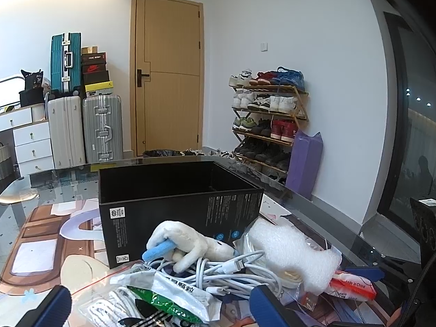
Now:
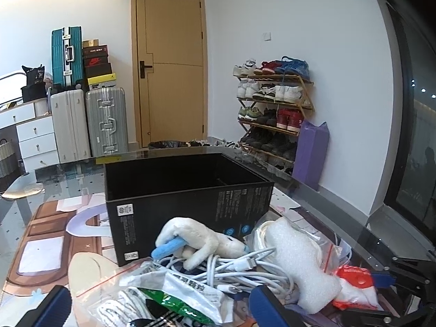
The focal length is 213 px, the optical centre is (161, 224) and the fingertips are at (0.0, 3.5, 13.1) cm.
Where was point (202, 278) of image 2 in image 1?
[191, 281]
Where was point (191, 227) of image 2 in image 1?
[181, 230]
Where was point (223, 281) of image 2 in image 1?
[211, 284]
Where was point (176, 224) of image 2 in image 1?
[166, 227]
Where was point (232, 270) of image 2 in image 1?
[221, 272]
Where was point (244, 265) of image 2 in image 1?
[232, 267]
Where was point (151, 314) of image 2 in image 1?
[140, 313]
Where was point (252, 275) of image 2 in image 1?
[241, 277]
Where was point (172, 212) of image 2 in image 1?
[163, 216]
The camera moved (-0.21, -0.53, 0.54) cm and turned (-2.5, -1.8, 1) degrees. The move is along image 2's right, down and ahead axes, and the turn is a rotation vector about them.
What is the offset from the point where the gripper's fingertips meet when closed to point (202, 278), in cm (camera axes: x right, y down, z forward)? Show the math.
Same point in image 1: (191, 281)
Lens distortion: small
Without the rotation = (191, 281) rotated by (2.5, 1.8, -1) degrees = (198, 271)
Disparity in y = 271 - 278 = -7 px, too small to triangulate
Estimated depth ≈ 17.6 cm
Right of the camera ≈ 3.5 cm
Down from the camera ≈ 4.6 cm
From the fingertips = (right, down, depth) - fingertips = (3.5, 4.6, 17.6) - (0.0, 3.5, 13.1) = (3.5, 1.1, 4.5) cm
Is that point where the fingertips would close? no
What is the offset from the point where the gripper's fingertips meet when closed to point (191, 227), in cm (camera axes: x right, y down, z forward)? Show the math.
Same point in image 1: (181, 230)
Lens distortion: small
Without the rotation = (181, 230) rotated by (2.5, 1.8, -1) degrees = (188, 220)
Disparity in y = 220 - 227 = -7 px, too small to triangulate
Estimated depth ≈ 17.0 cm
Right of the camera = (x - centre x) * depth / focal length = (191 - 161) * 17.0 / 213 = 2.4 cm
Down from the camera = (y - centre y) * depth / focal length = (227 - 224) * 17.0 / 213 = 0.2 cm
From the fingertips = (right, down, depth) - fingertips = (2.4, 0.2, 17.0) - (0.0, 3.5, 13.1) = (2.4, -3.3, 3.9) cm
Is that point where the fingertips would close? no
